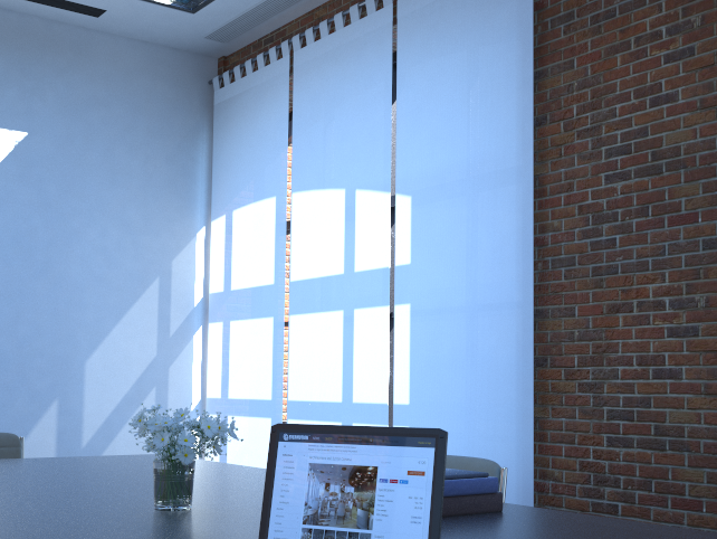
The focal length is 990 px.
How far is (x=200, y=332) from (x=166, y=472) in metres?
5.61

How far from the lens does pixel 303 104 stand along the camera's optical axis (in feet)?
24.1

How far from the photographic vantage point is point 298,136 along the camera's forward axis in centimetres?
736

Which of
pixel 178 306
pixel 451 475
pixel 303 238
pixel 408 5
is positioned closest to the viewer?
pixel 451 475

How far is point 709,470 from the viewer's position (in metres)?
4.39

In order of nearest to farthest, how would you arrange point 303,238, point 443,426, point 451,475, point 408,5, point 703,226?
point 451,475 → point 703,226 → point 443,426 → point 408,5 → point 303,238

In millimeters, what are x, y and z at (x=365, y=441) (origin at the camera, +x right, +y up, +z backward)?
(14, -335, -1921)

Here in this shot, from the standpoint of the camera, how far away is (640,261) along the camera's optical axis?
15.8ft

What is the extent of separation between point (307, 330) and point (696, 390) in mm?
3200

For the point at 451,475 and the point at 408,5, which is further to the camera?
the point at 408,5

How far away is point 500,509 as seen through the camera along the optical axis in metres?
2.86

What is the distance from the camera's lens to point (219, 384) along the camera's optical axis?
26.5 ft

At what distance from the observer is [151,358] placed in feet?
26.5

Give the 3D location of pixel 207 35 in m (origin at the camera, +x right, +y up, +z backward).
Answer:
(-1.22, 1.89, -8.11)

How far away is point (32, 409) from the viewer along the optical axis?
24.6 ft

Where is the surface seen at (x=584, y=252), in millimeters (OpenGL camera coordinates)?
(1170, 89, -5105)

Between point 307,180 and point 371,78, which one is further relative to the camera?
point 307,180

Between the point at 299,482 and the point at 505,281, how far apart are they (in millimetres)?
3633

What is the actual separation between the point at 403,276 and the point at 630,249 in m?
1.71

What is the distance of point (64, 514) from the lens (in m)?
2.70

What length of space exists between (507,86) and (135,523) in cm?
374

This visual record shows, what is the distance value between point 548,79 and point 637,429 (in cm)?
196

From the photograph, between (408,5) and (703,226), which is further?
(408,5)
